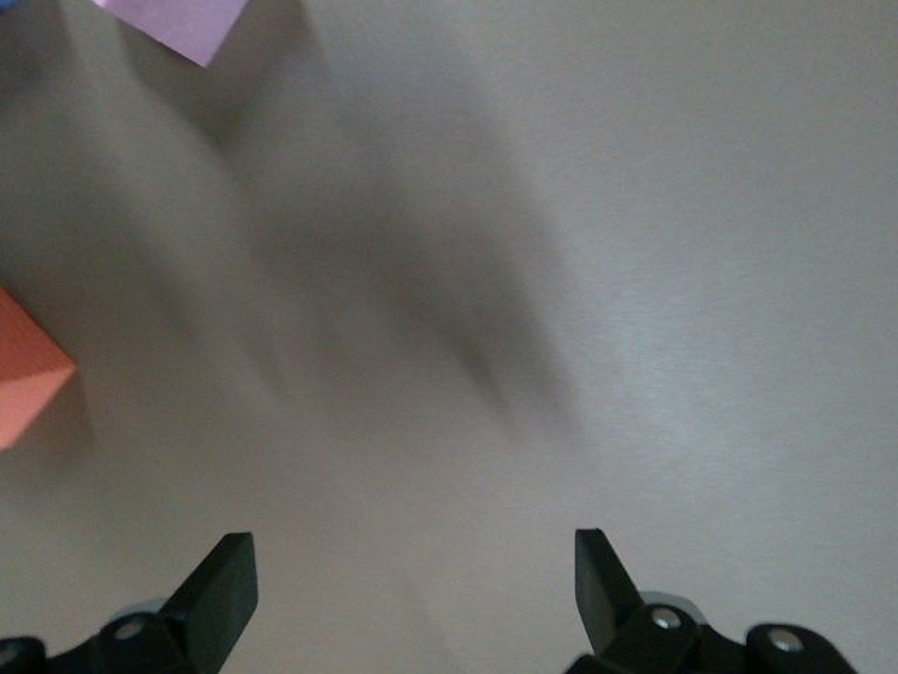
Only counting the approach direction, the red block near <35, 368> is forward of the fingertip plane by 9.0 centimetres.
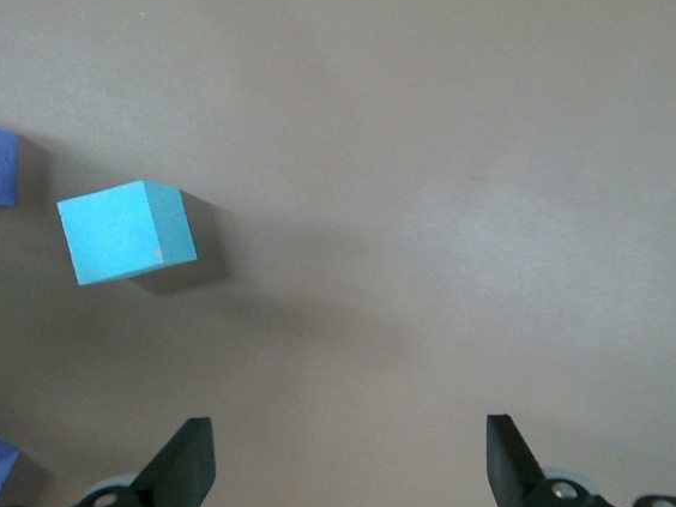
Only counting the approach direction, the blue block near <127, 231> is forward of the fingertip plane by 15.7 centimetres.
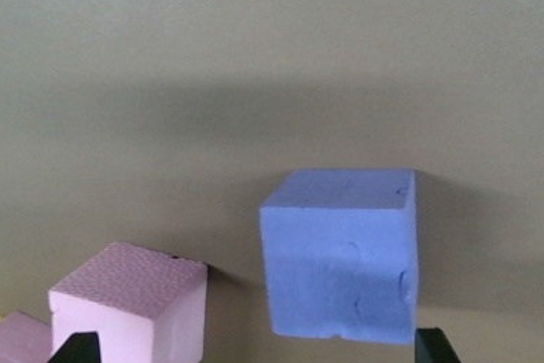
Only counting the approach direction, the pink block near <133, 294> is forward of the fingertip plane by 9.5 centimetres.
